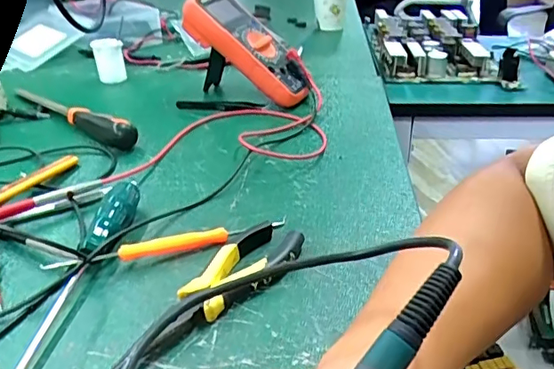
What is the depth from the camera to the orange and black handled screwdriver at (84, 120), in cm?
58.2
